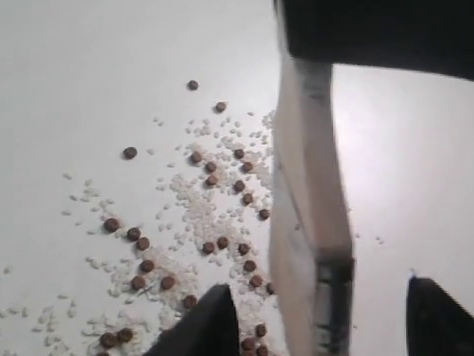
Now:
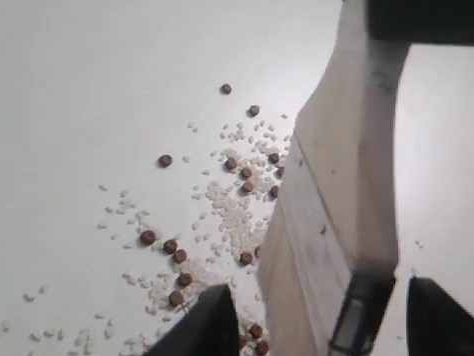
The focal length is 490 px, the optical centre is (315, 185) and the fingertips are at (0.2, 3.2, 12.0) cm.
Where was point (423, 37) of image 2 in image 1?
[340, 59]
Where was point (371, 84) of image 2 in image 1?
[304, 96]
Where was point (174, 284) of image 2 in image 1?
[136, 269]
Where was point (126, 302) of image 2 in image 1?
[89, 284]
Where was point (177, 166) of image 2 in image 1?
[141, 158]
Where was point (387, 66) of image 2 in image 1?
[316, 80]
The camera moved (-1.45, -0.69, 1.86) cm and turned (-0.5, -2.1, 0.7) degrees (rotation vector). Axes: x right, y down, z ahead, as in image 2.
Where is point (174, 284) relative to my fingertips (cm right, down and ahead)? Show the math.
Same point in image 1: (136, 269)
Lens distortion: small
Corrected for the turn = (136, 269) rotated by (0.5, 2.1, -0.7) degrees = (157, 266)
Shift in y = 266 − 284 = -18 px
Pixels from centre = 266 − 185 = 81 px
Depth = (focal length × move down − pixels from centre × move ahead) / shift = (490 × (-0.69) − 81 × 1.86) / (-18) = (-338.1 − 150.66) / (-18) = -488.76 / (-18) = 27.2 cm
Right of the camera = (x − centre x) × depth / focal length = (174 − 315) × 27.2 / 490 = -7.8 cm
Down from the camera = (y − centre y) × depth / focal length = (284 − 185) × 27.2 / 490 = 5.5 cm
From the fingertips = (right, down, depth) − fingertips = (-7.8, 5.5, 27.2) − (0.2, 3.2, 12.0) = (-8.0, 2.3, 15.2) cm
Would the fingertips close on that exact spot? no
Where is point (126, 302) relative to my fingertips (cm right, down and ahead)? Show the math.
Same point in image 1: (89, 284)
Lens distortion: small
Corrected for the turn = (89, 284) rotated by (0.5, 2.1, -0.7) degrees = (112, 281)
Shift in y = 281 − 302 = -21 px
Pixels from centre = 281 − 185 = 96 px
Depth = (focal length × move down − pixels from centre × move ahead) / shift = (490 × (-0.69) − 96 × 1.86) / (-21) = (-338.1 − 178.56) / (-21) = -516.66 / (-21) = 24.6 cm
Right of the camera = (x − centre x) × depth / focal length = (126 − 315) × 24.6 / 490 = -9.5 cm
Down from the camera = (y − centre y) × depth / focal length = (302 − 185) × 24.6 / 490 = 5.9 cm
From the fingertips = (right, down, depth) − fingertips = (-9.5, 5.9, 24.6) − (0.2, 3.2, 12.0) = (-9.7, 2.7, 12.6) cm
Would the fingertips close on that exact spot? no
